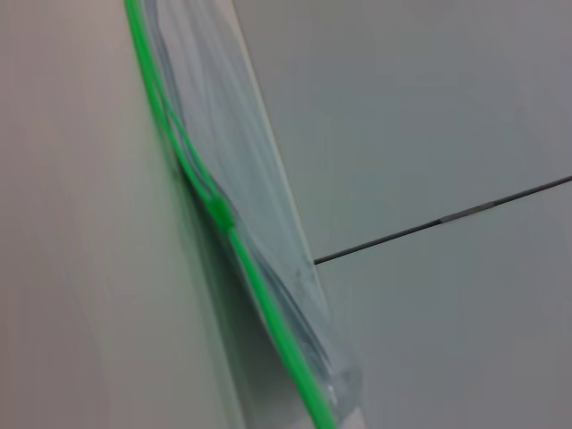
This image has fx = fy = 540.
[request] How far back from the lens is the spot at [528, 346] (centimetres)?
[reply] Close to 44.0 centimetres.
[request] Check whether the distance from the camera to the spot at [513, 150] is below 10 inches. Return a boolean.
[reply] False
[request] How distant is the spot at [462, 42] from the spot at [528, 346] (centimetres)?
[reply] It comes to 26.0 centimetres.
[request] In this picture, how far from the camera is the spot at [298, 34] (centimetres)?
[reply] Around 50.2 centimetres.
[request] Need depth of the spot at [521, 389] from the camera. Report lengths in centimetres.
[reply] It's 43.8 centimetres away.
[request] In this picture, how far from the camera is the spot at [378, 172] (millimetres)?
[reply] Close to 473 millimetres.
